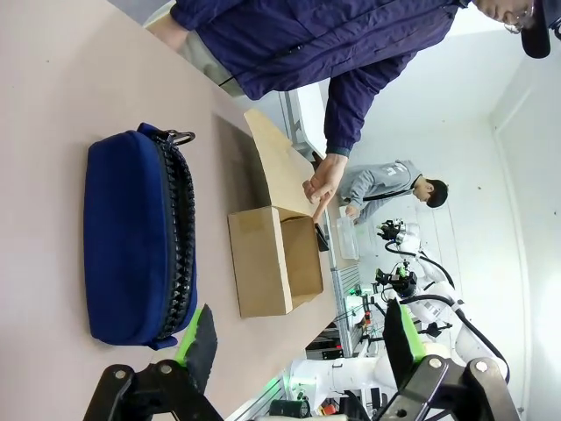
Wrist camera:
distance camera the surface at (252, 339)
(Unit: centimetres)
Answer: Around 54.9 centimetres.
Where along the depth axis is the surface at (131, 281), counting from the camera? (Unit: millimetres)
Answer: 249 millimetres or so.
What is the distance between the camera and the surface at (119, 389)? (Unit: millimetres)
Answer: 86 millimetres.
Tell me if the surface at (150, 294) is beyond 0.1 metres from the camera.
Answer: yes
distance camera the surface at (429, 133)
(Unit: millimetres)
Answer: Depth: 3275 millimetres.
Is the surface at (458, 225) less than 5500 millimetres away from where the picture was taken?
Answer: yes
